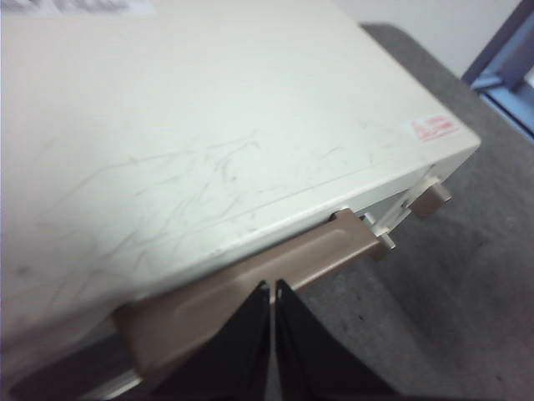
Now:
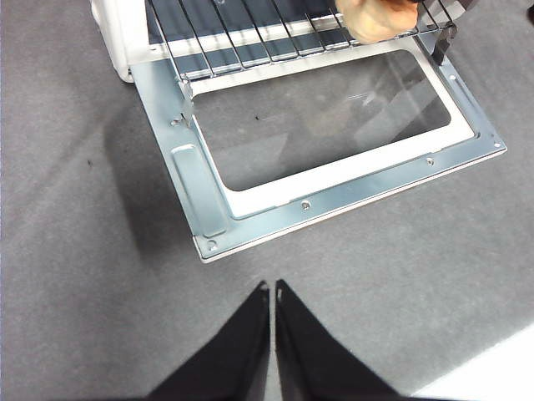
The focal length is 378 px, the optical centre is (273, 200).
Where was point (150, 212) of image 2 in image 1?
out of view
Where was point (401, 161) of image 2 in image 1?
out of view
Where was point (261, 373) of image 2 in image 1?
on the gripper
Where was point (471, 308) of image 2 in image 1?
out of view
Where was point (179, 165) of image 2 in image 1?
out of view
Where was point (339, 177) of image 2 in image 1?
out of view
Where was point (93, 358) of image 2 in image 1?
out of view
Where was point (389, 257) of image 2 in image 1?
out of view
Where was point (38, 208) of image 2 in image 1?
out of view
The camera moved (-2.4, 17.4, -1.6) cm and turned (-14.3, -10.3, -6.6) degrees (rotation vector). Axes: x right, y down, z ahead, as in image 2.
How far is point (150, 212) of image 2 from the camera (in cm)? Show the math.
In image 1: out of view, so can't triangulate
Estimated depth ≈ 29.5 cm
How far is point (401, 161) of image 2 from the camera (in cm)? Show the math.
In image 1: out of view, so can't triangulate
Estimated depth ≈ 31.9 cm
